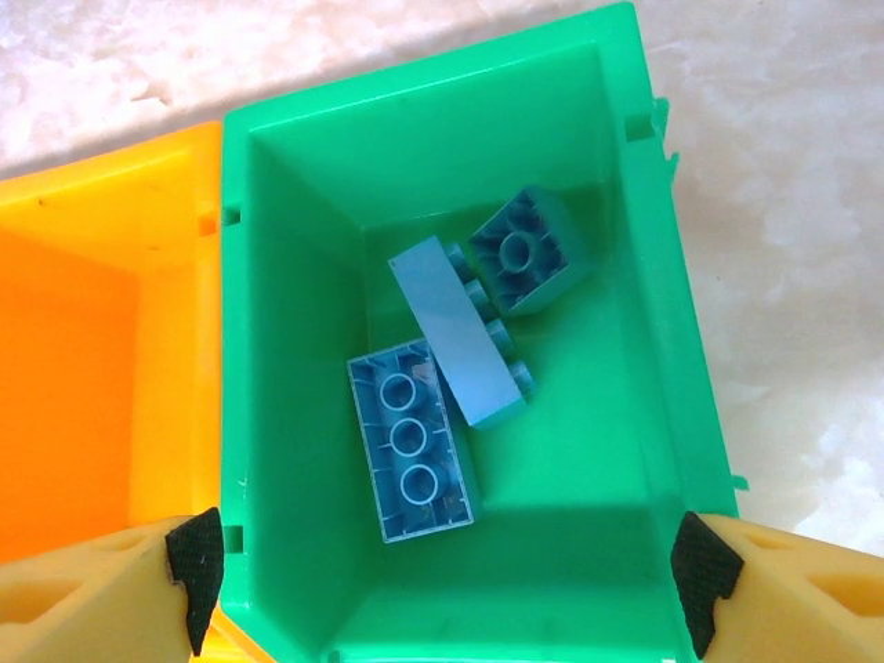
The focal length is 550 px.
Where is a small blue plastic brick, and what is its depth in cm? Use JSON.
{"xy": [419, 462], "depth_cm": 18.7}
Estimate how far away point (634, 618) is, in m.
0.156
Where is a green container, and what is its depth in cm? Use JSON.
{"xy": [346, 171], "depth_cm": 18.6}
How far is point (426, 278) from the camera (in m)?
0.185
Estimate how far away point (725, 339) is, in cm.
18.6
